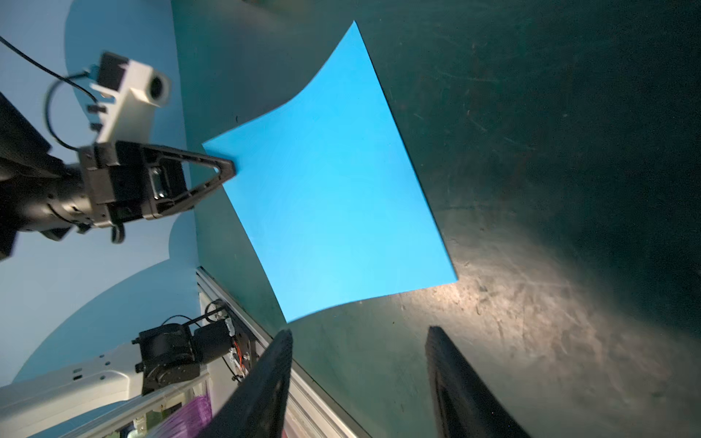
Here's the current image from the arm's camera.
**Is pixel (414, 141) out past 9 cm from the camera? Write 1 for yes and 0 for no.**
1

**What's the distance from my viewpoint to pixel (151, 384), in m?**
Estimated at 0.369 m.

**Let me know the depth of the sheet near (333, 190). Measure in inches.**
8.9 in, roughly.

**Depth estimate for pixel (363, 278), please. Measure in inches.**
I'd say 8.4 in.

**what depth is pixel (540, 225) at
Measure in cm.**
Estimated at 12.0 cm.

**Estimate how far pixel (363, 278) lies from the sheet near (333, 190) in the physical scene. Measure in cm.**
They're about 7.8 cm apart.

